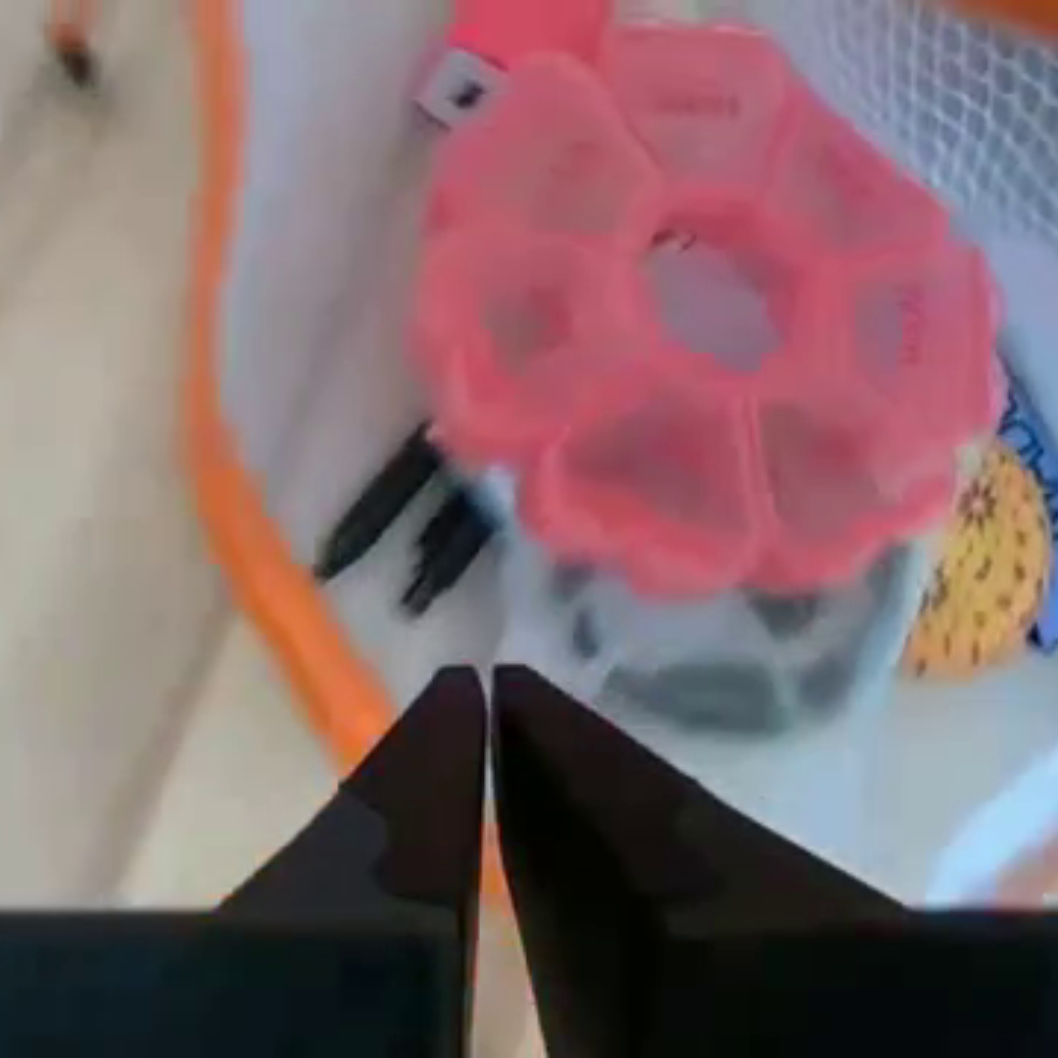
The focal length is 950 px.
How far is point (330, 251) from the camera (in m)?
0.23
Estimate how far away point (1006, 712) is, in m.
0.27
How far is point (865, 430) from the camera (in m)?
0.17
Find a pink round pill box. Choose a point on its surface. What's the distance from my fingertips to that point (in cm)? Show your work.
Where the fingertips would meet: pixel (486, 699), depth ≈ 10.9 cm
Pink round pill box: pixel (674, 192), depth ≈ 17.7 cm
Forward = object depth − fingertip depth = 17.7 − 10.9 = 6.8 cm
Right of the fingertips ≈ 4.2 cm
Down from the fingertips ≈ -8.3 cm
Distance = √(forward² + right² + down²) = √(6.8² + 4.2² + (-8.3)²) = 11.5 cm
